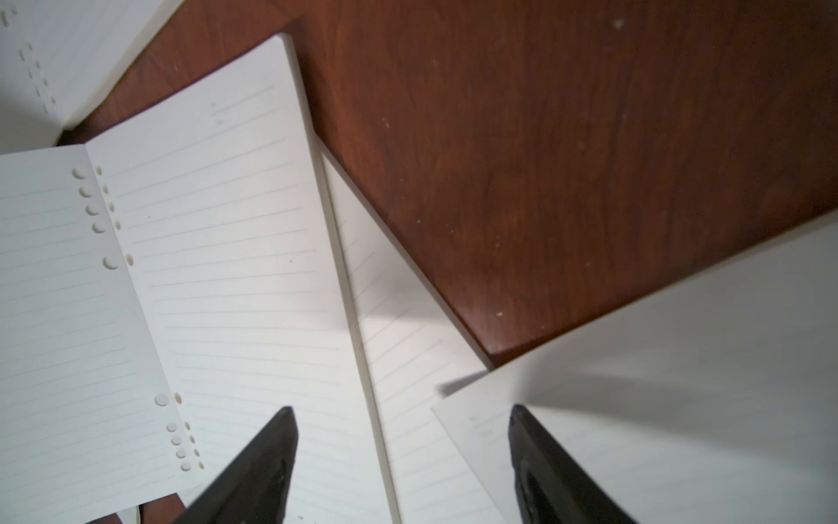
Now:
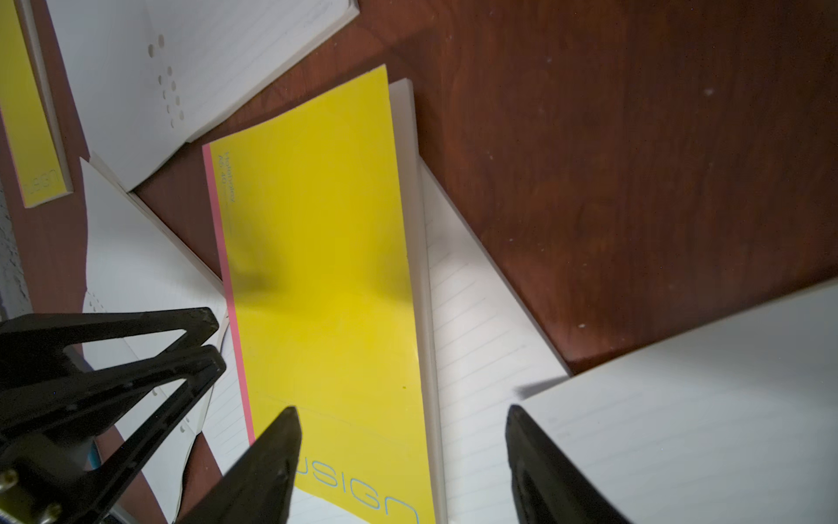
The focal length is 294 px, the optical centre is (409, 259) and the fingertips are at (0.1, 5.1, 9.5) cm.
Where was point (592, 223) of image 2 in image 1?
[502, 196]
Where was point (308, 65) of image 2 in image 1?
[180, 25]
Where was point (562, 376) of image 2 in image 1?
[482, 370]
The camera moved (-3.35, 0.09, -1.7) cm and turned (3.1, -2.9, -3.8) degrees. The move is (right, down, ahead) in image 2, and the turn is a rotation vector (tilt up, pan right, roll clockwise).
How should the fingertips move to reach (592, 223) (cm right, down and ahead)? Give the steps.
Same point in image 1: (502, 196)
Lens distortion: small
Without the rotation = (502, 196) rotated by (-3.1, 2.9, 3.8) degrees = (521, 218)
Parallax in x = 521 - 592 = -71 px
Pixels from centre = 521 - 409 = 112 px
Depth = (focal length * move right - pixels from centre * move ahead) / parallax = (294 * (-3.35) - 112 * (-1.7)) / (-71) = (-984.9 - (-190.4)) / (-71) = -794.5 / (-71) = 11.2 cm
Right of the camera = (x - centre x) * depth / focal length = (592 - 409) * 11.2 / 294 = 7.0 cm
Down from the camera = (y - centre y) * depth / focal length = (223 - 259) * 11.2 / 294 = -1.4 cm
Offset = (right, down, depth) - fingertips = (7.0, -1.4, 11.2) - (0.1, 5.1, 9.5) = (6.9, -6.5, 1.7) cm
Would the fingertips close on that exact spot? no
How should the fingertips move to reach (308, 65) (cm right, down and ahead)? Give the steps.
Same point in image 1: (180, 25)
Lens distortion: small
Without the rotation = (180, 25) rotated by (-3.1, 2.9, 3.8) degrees = (226, 44)
Parallax in x = 226 - 308 = -82 px
Pixels from centre = 226 - 409 = -183 px
Depth = (focal length * move right - pixels from centre * move ahead) / parallax = (294 * (-3.35) - (-183) * (-1.7)) / (-82) = (-984.9 - 311.1) / (-82) = -1296 / (-82) = 15.8 cm
Right of the camera ~ -5.5 cm
Down from the camera ~ -9.7 cm
Offset = (right, down, depth) - fingertips = (-5.5, -9.7, 15.8) - (0.1, 5.1, 9.5) = (-5.6, -14.8, 6.3) cm
Would the fingertips close on that exact spot? no
